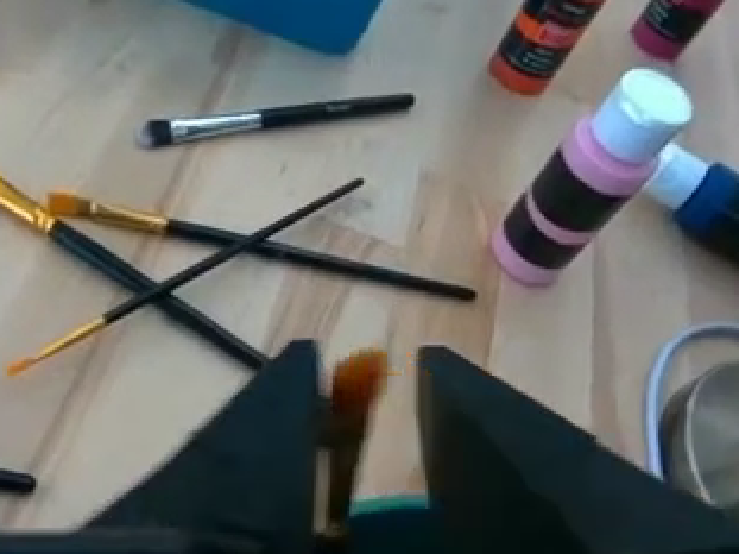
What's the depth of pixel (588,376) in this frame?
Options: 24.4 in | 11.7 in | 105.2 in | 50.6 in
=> 11.7 in
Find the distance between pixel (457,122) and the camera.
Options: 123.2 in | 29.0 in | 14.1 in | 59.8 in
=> 14.1 in
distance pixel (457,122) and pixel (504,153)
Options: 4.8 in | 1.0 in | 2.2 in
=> 1.0 in
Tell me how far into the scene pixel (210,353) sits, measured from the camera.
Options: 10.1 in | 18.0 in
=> 10.1 in
